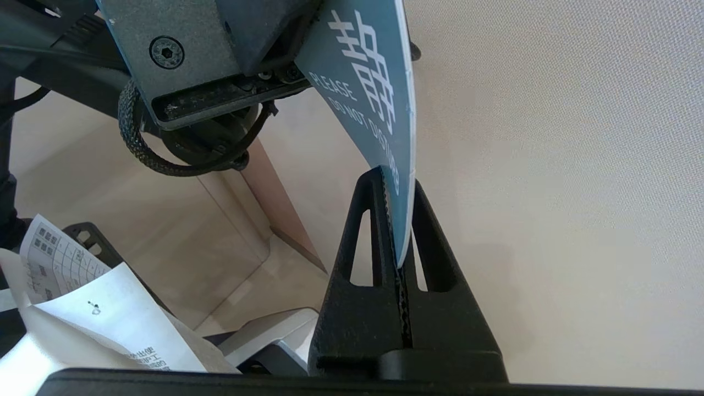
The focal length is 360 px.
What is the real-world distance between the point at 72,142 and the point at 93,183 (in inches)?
3.36

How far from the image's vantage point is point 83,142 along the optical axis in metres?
0.652

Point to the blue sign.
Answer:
[374, 82]

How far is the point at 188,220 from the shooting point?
2.799ft

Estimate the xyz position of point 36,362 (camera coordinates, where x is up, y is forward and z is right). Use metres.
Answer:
(-0.078, 0.170, -0.152)

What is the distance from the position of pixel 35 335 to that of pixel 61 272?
10.5 centimetres

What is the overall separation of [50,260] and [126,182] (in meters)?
0.532

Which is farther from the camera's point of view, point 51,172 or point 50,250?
point 51,172

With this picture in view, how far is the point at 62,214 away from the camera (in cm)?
67.5

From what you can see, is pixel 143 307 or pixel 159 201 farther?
pixel 159 201

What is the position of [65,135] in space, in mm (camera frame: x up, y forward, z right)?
(115, 629, -514)

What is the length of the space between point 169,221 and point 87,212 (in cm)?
16.0

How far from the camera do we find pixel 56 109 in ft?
1.994

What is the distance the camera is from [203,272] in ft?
3.072

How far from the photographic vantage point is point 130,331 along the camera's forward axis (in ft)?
0.670

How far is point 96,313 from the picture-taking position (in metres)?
0.195

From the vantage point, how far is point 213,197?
0.879m

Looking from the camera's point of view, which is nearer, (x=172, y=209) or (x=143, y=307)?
(x=143, y=307)
